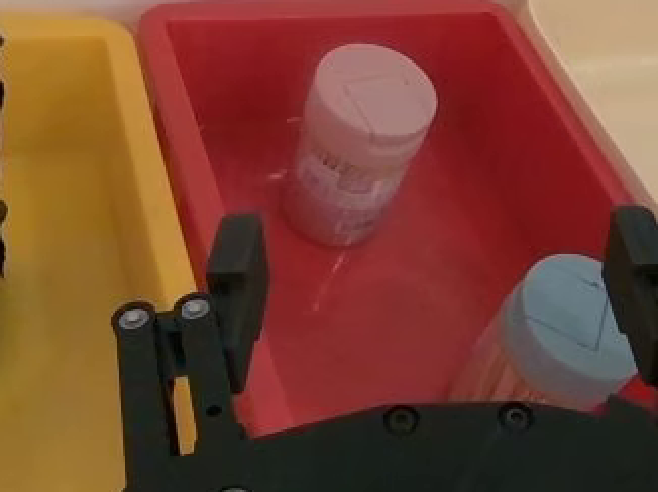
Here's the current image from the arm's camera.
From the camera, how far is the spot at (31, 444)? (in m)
It's 0.297 metres away.
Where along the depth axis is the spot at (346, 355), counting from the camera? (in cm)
About 35.1 centimetres.
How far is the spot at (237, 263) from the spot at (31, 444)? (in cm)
roughly 16.8 centimetres
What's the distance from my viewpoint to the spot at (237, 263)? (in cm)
16.7 centimetres from the camera.
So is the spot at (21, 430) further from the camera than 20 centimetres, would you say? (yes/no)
Yes
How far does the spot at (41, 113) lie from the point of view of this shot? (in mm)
I'd say 341 millimetres.
